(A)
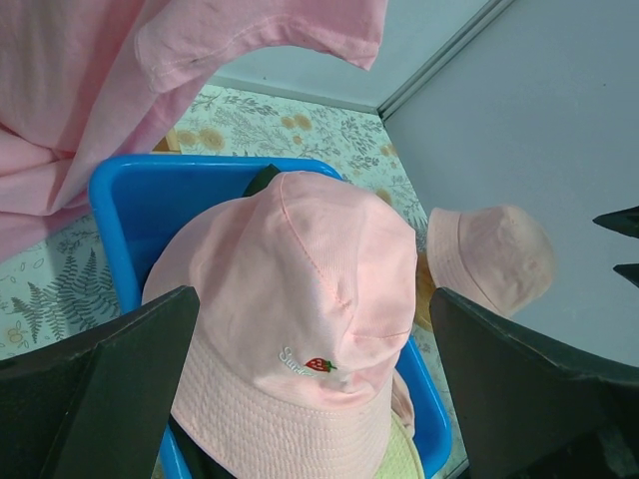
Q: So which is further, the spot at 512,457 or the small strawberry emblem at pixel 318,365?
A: The small strawberry emblem at pixel 318,365 lies farther out.
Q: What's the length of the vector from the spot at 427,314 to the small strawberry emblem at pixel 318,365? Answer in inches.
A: Roughly 19.1 inches in a straight line.
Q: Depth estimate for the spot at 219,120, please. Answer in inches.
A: 24.5 inches, roughly.
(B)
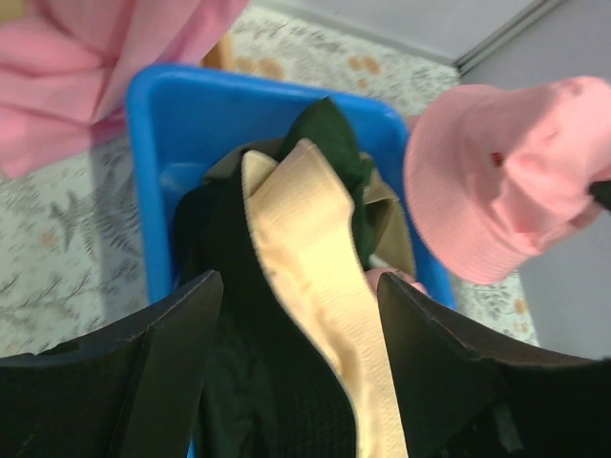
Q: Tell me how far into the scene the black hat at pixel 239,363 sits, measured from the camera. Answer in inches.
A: Close to 9.3 inches.
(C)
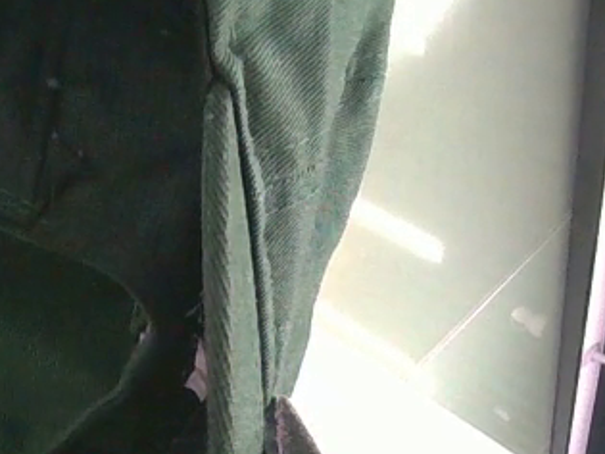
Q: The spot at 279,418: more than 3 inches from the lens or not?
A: yes
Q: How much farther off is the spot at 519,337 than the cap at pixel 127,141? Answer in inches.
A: Just about 60.7 inches.
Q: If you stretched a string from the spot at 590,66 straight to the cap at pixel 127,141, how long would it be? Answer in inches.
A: They're about 54.0 inches apart.
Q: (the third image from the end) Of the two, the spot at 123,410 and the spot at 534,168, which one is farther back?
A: The spot at 534,168 lies farther out.
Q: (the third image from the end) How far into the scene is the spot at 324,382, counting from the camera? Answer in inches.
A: I'd say 10.3 inches.
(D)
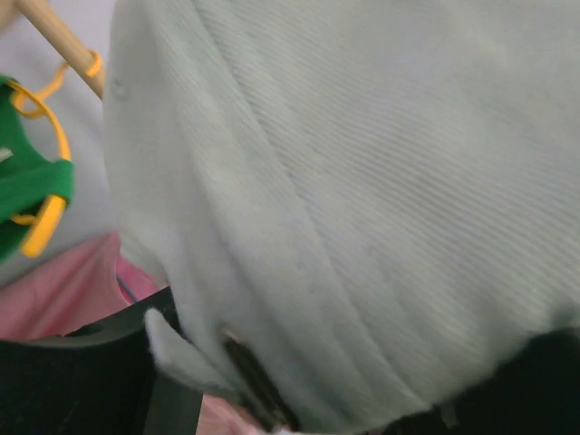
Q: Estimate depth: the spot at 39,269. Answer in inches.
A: Estimated at 20.4 inches.
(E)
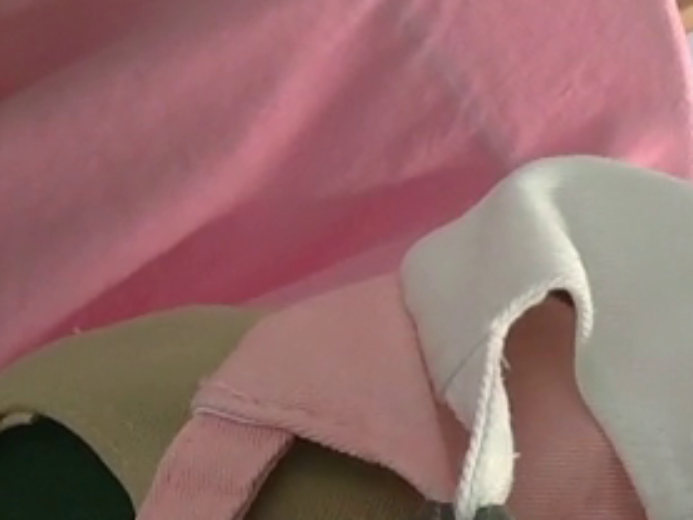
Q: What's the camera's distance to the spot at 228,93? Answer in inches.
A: About 16.0 inches from the camera.
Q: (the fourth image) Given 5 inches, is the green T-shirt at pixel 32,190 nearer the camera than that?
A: no
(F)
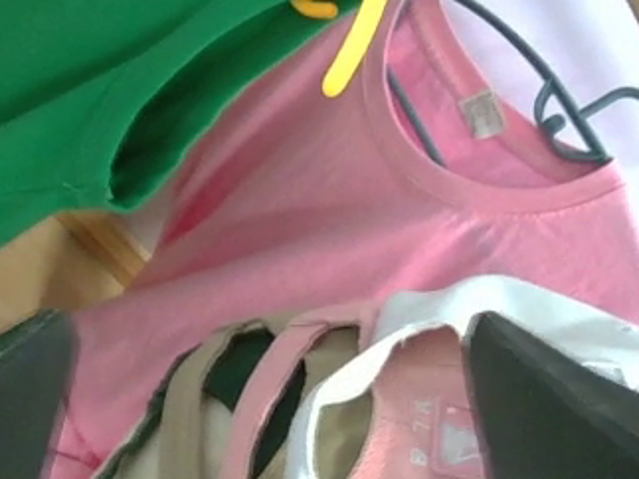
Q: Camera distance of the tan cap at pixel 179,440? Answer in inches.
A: It's about 10.2 inches away.
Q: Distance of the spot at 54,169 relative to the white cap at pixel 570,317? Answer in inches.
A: My estimate is 10.6 inches.
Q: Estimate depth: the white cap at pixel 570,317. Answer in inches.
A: About 10.6 inches.
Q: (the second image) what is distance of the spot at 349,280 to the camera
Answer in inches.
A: It's roughly 13.5 inches from the lens.
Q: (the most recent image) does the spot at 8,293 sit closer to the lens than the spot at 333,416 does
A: no
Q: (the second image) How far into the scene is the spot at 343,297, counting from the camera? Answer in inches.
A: 13.0 inches or so.
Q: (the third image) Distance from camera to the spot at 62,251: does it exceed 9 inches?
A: no
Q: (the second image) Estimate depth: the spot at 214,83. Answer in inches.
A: Around 12.9 inches.
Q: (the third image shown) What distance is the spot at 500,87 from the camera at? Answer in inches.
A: Approximately 48.2 inches.
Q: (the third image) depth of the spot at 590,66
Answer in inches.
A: About 54.3 inches from the camera.
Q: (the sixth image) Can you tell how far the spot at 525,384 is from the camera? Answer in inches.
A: Somewhere near 4.8 inches.
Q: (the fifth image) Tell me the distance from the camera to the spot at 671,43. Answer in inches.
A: That's 13.6 inches.
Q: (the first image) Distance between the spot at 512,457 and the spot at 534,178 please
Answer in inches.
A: About 31.0 inches, straight-line.
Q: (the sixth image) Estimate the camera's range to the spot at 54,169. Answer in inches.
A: 15.7 inches.
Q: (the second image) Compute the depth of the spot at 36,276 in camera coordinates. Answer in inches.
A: 12.8 inches.
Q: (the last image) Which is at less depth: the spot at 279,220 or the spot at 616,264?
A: Going with the spot at 616,264.
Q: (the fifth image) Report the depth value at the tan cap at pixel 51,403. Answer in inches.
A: 7.6 inches or so.
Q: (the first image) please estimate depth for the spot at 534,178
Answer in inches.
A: About 29.8 inches.
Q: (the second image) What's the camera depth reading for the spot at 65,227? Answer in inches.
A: 13.7 inches, roughly.
